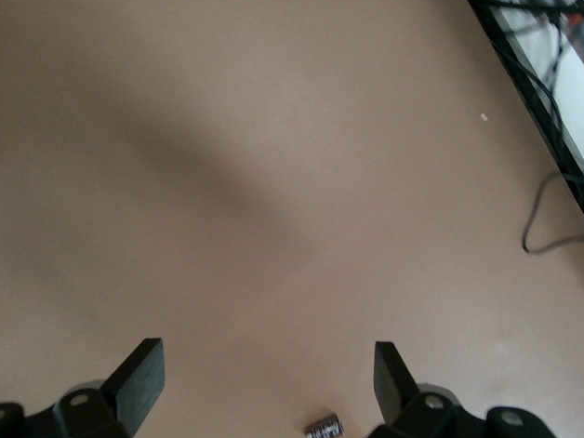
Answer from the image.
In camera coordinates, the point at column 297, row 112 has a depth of 0.47 meters.
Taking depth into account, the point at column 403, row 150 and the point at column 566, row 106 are 0.25 meters apart.
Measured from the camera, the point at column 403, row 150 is 0.50 meters away.
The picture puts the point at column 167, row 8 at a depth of 0.42 meters.
